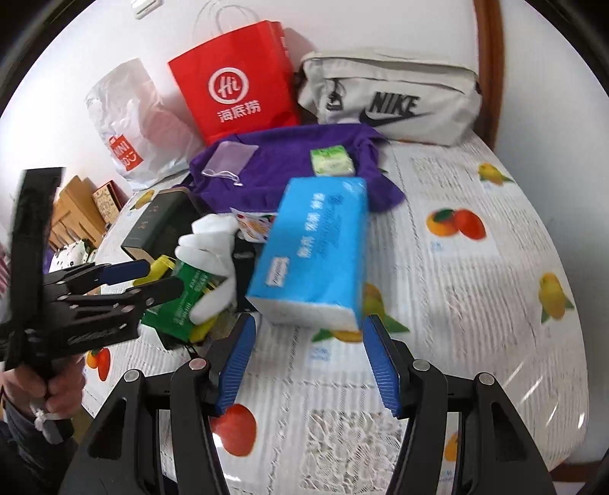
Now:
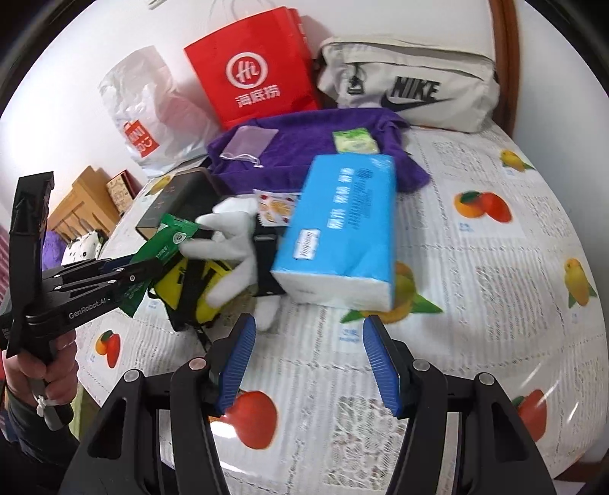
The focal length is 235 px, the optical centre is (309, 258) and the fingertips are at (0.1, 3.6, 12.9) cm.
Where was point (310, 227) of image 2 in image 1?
[281, 255]
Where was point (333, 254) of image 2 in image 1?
[302, 282]
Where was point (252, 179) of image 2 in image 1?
[232, 200]
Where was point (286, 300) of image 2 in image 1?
[263, 319]
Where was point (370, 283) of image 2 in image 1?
[335, 309]
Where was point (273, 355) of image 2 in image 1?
[251, 371]
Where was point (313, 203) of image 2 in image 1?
[285, 231]
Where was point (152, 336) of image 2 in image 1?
[140, 351]
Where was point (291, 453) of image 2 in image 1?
[270, 460]
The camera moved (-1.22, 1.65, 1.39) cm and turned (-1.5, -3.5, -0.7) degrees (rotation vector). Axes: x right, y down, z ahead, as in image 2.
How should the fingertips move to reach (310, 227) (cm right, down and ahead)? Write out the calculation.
Match in image 1: (281, 255)
Lens distortion: small
Corrected for the turn = (281, 255) rotated by (1.5, 3.5, 0.7) degrees = (296, 249)
Shift in y = 249 − 227 = 22 px
Pixels from centre = 249 − 258 = -9 px
Depth = (focal length × move down − pixels from centre × move ahead) ÷ shift = (235 × 1.65 − (-9) × 1.39) ÷ 22 = (387.75 − (-12.51)) ÷ 22 = 400.26 ÷ 22 = 18.2 cm
Right of the camera = (x − centre x) × depth ÷ focal length = (310 − 309) × 18.2 ÷ 235 = 0.1 cm
Down from the camera = (y − centre y) × depth ÷ focal length = (227 − 258) × 18.2 ÷ 235 = -2.4 cm
Offset = (right, down, depth) − fingertips = (0.1, -2.4, 18.2) − (0.1, 3.6, 12.9) = (0.0, -6.0, 5.3) cm
Between the fingers? no
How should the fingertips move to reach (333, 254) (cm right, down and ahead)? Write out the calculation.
Match in image 1: (302, 282)
Lens distortion: small
Corrected for the turn = (302, 282) rotated by (1.5, 3.5, 0.7) degrees = (316, 276)
Shift in y = 276 − 254 = 22 px
Pixels from centre = 276 − 258 = 18 px
Depth = (focal length × move down − pixels from centre × move ahead) ÷ shift = (235 × 1.65 − 18 × 1.39) ÷ 22 = (387.75 − 25.02) ÷ 22 = 362.73 ÷ 22 = 16.5 cm
Right of the camera = (x − centre x) × depth ÷ focal length = (333 − 309) × 16.5 ÷ 235 = 1.7 cm
Down from the camera = (y − centre y) × depth ÷ focal length = (254 − 258) × 16.5 ÷ 235 = -0.3 cm
Offset = (right, down, depth) − fingertips = (1.7, -0.3, 16.5) − (0.1, 3.6, 12.9) = (1.6, -3.9, 3.6) cm
Between the fingers? no
